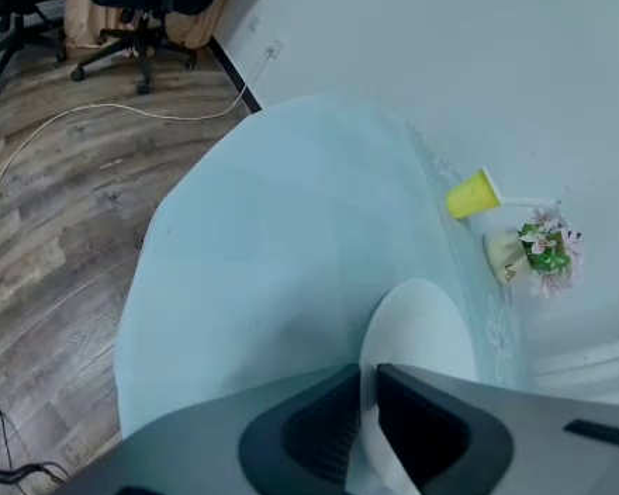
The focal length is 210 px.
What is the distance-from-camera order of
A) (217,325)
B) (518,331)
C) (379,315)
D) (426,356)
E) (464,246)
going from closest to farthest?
(217,325), (379,315), (426,356), (464,246), (518,331)

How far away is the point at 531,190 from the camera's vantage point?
448 mm

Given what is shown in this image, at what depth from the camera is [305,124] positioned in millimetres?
158

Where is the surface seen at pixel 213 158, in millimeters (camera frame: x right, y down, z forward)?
(-50, -45, 106)

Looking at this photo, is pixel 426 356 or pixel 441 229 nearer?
pixel 426 356

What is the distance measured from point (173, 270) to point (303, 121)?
0.139m

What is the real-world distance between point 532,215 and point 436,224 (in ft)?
0.822

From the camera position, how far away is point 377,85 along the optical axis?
0.669 metres

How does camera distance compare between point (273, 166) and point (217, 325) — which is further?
point (273, 166)

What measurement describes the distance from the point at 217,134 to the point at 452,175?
1061mm

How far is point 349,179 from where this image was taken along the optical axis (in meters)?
0.162

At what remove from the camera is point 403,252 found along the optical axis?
16.5 centimetres

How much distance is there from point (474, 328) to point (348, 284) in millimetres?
204

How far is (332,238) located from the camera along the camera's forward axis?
5.04 inches

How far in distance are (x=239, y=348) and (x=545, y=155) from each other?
34.02 inches

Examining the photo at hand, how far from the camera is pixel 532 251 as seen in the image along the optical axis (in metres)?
0.230

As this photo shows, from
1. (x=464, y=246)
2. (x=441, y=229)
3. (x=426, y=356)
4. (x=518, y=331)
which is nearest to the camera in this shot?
(x=426, y=356)

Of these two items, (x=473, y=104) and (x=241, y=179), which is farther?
(x=473, y=104)

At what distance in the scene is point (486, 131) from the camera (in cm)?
49.0

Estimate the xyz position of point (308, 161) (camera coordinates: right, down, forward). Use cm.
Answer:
(-0.2, -5.9, 14.3)

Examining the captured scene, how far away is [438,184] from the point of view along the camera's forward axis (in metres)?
0.297

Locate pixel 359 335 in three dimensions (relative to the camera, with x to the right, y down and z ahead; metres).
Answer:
(0.027, 0.049, 0.110)

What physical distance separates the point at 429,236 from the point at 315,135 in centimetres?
15.4
